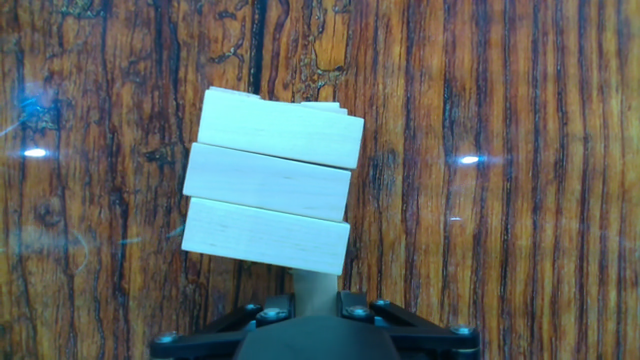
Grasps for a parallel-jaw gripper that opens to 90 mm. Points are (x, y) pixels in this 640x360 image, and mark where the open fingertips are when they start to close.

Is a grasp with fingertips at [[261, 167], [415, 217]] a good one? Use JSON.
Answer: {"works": false, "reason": "finger_hits_object"}

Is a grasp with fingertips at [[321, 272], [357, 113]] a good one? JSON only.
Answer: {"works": true}

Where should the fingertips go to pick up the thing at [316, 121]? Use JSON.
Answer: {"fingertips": [[186, 163], [353, 192]]}

